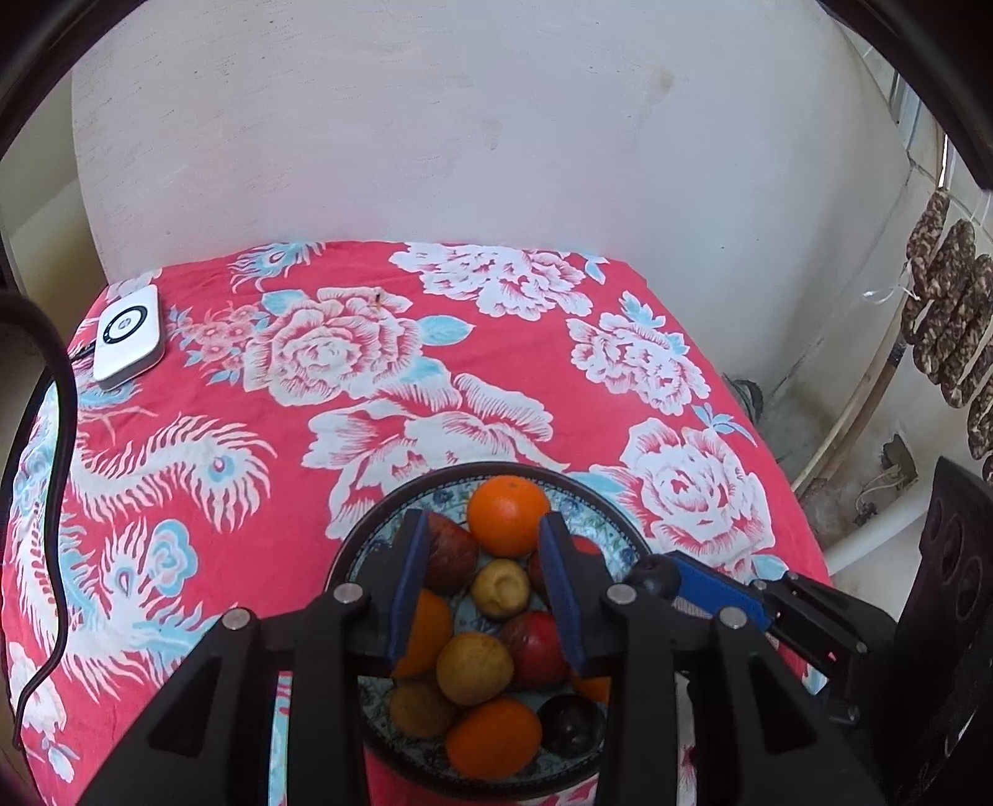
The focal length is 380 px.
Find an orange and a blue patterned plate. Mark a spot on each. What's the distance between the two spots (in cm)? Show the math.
Orange: pixel (504, 510), depth ≈ 14.2 cm
Blue patterned plate: pixel (442, 491), depth ≈ 16.6 cm
Offset across the image ≈ 2.6 cm
Depth offset = 16.6 - 14.2 = 2.4 cm
Distance = √(offset across the image² + depth offset²) = √(2.6² + 2.4²) = 3.5 cm
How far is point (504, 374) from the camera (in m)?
0.235
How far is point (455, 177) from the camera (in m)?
0.273
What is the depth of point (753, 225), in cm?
36.9
